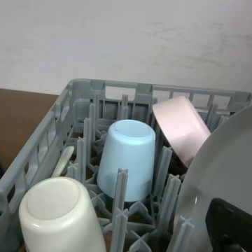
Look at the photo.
How far across, left or right, is the white handle at x=61, y=161 from the jaws?
(1) 4.9 cm to the right (2) 4.9 cm to the left
-> 2
From the fingertips, how far forward (along the gripper axis) is the white handle at x=61, y=161?
(1) 14.7 cm (2) 22.0 cm (3) 32.8 cm
-> 2
